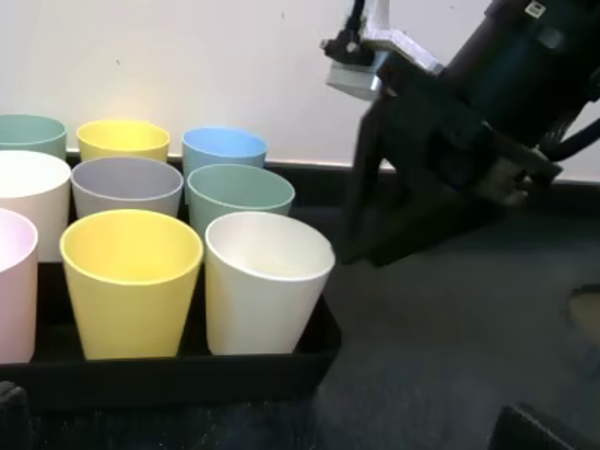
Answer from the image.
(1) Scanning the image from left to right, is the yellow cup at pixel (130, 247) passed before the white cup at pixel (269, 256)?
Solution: Yes
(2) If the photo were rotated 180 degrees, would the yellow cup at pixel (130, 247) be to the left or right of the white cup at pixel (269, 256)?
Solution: Right
